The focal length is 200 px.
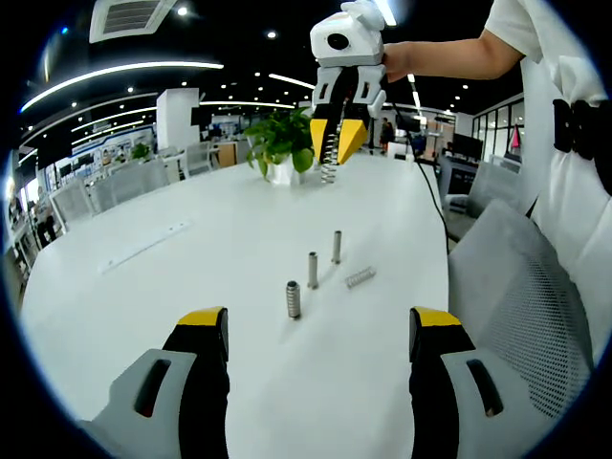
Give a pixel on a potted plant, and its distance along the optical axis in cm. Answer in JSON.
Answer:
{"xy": [278, 143], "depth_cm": 64.6}

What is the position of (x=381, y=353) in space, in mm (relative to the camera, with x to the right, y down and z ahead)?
(76, 146, 186)

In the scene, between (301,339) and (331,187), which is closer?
(301,339)

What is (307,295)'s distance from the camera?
0.897 feet

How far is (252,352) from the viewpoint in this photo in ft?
0.610

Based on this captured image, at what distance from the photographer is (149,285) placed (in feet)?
0.827

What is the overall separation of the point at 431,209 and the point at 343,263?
42.9 centimetres

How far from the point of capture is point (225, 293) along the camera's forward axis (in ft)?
0.873

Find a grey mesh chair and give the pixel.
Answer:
[516, 286]

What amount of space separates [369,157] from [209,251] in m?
1.582

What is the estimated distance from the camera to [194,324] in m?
0.078

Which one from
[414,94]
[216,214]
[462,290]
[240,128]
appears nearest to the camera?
[462,290]

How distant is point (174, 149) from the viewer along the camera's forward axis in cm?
310.9

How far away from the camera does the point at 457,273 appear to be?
295 millimetres

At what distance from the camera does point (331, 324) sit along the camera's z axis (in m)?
0.227

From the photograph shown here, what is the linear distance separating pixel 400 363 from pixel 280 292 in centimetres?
18.7

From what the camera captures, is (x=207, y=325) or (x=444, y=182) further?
(x=444, y=182)

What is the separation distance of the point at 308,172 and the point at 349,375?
91.3 centimetres

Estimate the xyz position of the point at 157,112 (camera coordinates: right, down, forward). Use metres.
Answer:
(-4.563, -3.271, 3.885)
